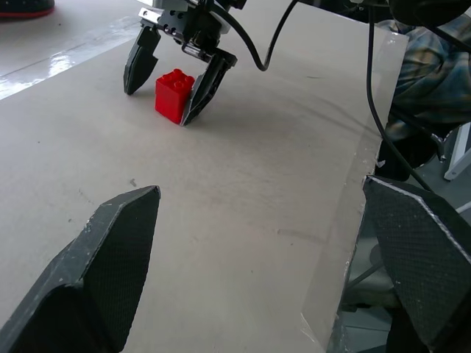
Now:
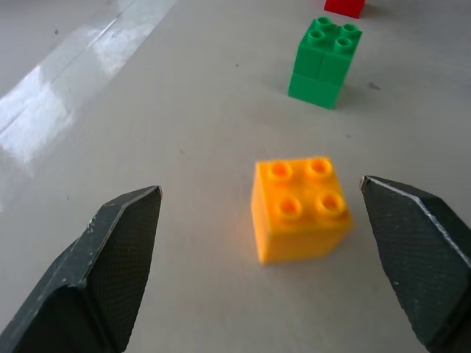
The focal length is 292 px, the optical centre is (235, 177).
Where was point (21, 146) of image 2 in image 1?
out of view
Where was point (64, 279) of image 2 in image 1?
on the gripper
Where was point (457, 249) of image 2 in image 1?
on the gripper
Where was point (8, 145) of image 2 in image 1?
out of view
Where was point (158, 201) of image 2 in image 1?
on the gripper
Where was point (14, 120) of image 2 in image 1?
out of view
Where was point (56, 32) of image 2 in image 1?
out of view
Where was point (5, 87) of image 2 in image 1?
out of view
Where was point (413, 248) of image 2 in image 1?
on the gripper
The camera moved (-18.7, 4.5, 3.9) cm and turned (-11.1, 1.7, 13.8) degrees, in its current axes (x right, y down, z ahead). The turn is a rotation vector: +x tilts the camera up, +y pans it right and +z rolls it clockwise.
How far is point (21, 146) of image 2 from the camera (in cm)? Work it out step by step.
Match in image 1: out of view, so can't triangulate
Depth ≈ 16.0 cm
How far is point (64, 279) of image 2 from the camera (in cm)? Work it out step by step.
Match in image 1: it moves with the camera, so can't triangulate
Depth ≈ 5.7 cm
